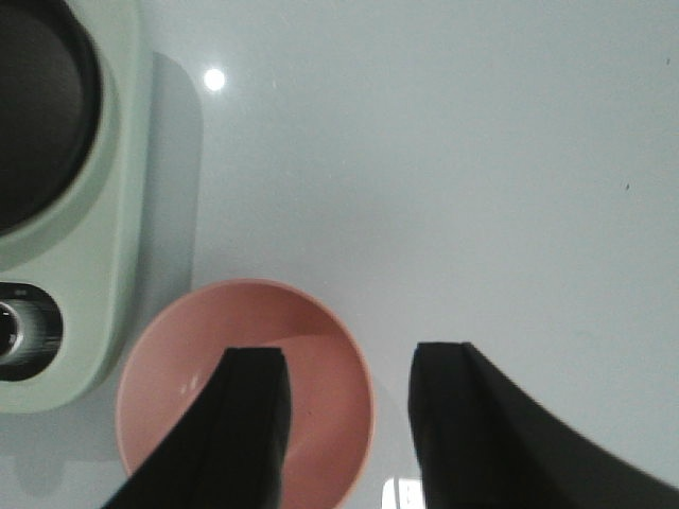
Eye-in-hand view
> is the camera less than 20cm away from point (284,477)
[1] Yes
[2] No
2
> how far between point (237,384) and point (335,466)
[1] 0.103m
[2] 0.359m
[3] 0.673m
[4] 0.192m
4
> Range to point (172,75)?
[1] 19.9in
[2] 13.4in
2
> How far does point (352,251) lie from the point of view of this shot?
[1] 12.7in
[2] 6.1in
1
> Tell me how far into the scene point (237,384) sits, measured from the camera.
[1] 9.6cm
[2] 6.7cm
1
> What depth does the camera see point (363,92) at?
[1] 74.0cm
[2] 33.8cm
2
